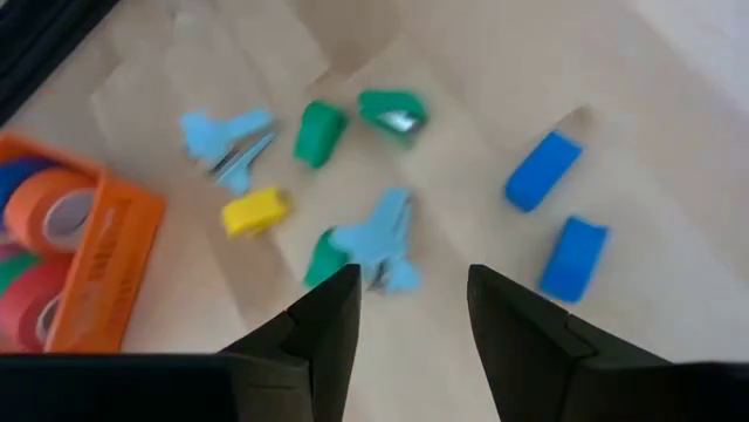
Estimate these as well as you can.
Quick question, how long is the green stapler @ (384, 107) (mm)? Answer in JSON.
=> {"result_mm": 37}
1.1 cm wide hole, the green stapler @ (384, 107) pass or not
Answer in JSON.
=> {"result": false}
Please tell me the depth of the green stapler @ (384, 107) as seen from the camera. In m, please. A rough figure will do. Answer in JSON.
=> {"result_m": 0.21}
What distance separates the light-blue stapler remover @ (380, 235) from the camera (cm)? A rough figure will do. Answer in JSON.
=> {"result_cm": 18}
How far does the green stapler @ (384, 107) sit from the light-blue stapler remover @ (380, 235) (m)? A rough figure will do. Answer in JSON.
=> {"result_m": 0.08}
